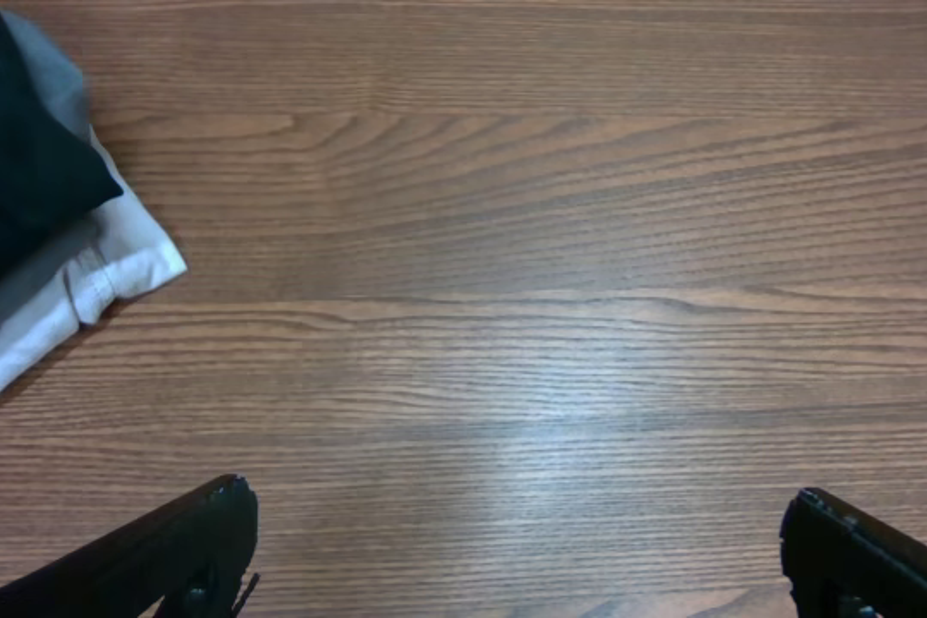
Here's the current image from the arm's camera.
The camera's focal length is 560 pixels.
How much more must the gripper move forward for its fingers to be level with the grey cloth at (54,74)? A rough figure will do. 210mm
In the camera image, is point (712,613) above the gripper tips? no
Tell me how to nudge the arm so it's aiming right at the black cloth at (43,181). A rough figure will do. left by 188mm and up by 22mm
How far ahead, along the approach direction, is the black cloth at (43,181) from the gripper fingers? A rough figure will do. 146mm
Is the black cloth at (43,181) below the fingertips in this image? no
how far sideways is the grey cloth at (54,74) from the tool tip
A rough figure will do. left by 220mm
